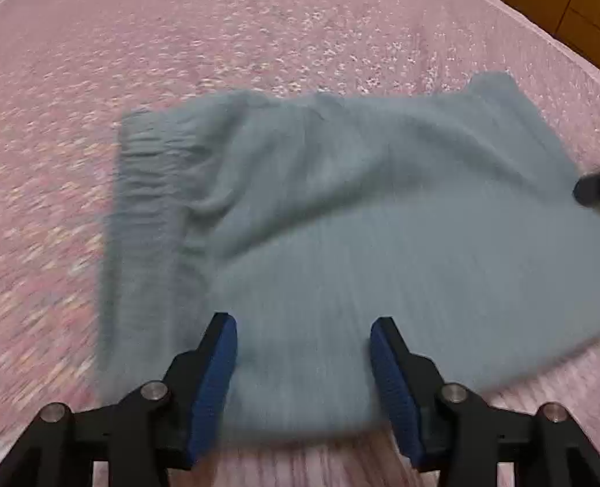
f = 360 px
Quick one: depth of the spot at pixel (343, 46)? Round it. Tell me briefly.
Seen from the camera, the spot at pixel (343, 46) lies at a depth of 12 inches.
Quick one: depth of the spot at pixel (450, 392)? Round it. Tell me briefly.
Seen from the camera, the spot at pixel (450, 392) lies at a depth of 3 inches.
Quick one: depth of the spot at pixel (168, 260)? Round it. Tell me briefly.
Seen from the camera, the spot at pixel (168, 260) lies at a depth of 5 inches.
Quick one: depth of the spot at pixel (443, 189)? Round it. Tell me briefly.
Seen from the camera, the spot at pixel (443, 189) lies at a depth of 7 inches.
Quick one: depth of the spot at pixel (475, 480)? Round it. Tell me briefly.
Seen from the camera, the spot at pixel (475, 480) lies at a depth of 2 inches.
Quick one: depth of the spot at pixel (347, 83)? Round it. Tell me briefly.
Seen from the camera, the spot at pixel (347, 83) lies at a depth of 11 inches.
